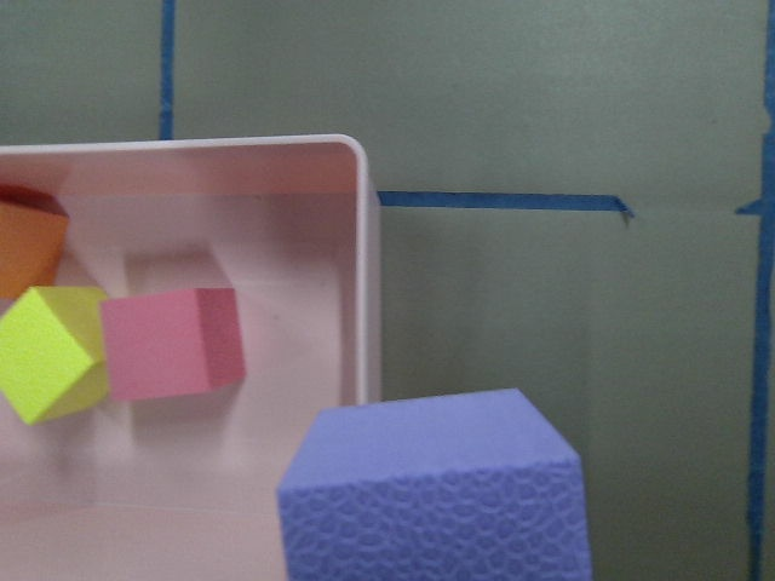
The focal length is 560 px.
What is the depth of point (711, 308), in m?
0.345
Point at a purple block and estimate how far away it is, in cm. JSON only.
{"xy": [448, 487], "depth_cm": 10.6}
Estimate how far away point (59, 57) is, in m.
0.409
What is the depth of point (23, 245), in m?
0.376
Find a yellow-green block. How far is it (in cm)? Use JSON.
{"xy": [52, 356], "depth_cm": 34.1}
